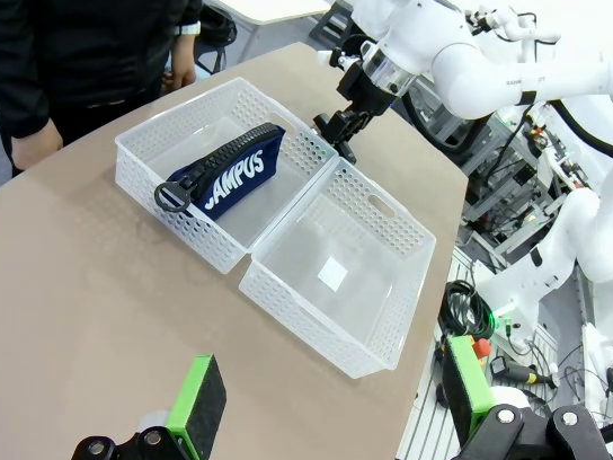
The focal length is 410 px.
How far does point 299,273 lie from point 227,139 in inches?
10.13

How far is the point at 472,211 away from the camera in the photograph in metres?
2.62

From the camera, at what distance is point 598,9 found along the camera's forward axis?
253.6 cm

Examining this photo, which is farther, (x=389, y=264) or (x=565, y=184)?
(x=565, y=184)

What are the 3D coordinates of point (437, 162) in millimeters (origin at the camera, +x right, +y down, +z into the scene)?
(342, -175, 1023)

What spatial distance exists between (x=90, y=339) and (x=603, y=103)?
3.45 m

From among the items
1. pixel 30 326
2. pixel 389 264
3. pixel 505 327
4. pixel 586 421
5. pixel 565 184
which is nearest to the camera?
pixel 586 421

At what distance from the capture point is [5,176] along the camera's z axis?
1287mm

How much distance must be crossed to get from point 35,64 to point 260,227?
403mm

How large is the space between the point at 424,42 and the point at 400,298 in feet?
1.26

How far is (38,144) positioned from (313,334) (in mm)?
465

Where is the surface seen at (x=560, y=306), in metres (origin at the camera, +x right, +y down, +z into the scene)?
(2.004, 0.582, 2.759)

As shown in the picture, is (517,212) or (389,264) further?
(517,212)

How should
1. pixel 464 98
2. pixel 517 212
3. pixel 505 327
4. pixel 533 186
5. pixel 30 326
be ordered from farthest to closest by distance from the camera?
pixel 517 212
pixel 533 186
pixel 505 327
pixel 464 98
pixel 30 326

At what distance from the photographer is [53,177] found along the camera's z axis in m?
0.45

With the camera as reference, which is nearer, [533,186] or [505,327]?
[505,327]

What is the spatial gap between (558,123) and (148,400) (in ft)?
9.38

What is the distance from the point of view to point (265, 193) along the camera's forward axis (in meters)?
0.62

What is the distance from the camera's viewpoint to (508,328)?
2.976 ft

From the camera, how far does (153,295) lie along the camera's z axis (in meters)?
0.44

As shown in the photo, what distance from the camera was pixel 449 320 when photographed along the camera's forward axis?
2.872 ft

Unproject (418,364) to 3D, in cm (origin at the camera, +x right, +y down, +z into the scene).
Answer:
(17.0, 20.1, 57.9)

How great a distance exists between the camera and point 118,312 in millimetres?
403
